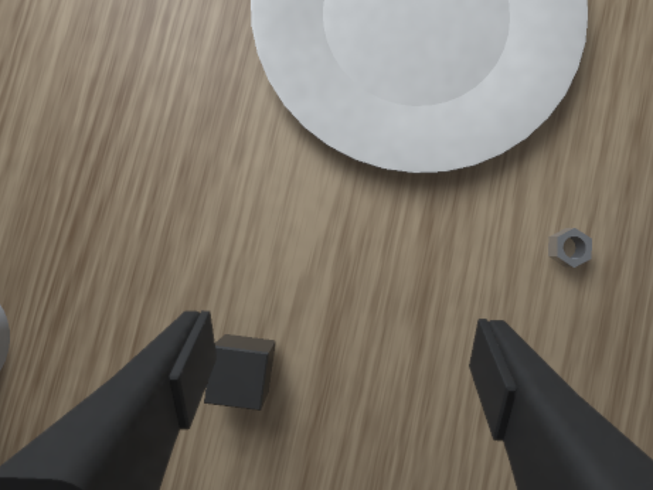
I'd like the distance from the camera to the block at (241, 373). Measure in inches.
11.6

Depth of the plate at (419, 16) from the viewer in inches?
12.8

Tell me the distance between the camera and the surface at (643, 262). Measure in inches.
12.9

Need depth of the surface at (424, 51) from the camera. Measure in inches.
12.8

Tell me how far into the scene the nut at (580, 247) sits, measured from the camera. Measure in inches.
12.7

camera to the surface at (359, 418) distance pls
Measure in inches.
13.0

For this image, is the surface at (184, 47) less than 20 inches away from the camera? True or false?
true

